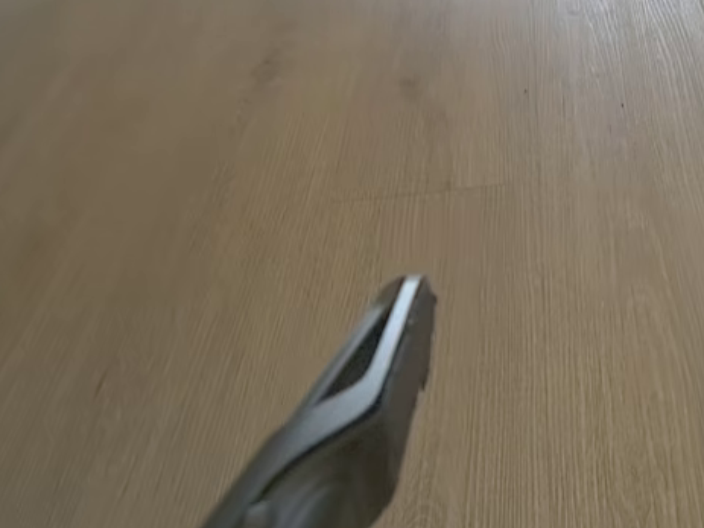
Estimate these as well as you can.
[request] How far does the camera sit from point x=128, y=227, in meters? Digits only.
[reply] 0.714
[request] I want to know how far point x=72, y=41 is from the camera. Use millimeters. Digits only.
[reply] 969
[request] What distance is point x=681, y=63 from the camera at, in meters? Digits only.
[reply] 0.627
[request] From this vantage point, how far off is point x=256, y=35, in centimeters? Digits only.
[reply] 86.2
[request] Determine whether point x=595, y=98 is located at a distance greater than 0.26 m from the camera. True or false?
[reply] true
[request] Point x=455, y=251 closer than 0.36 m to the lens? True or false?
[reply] false
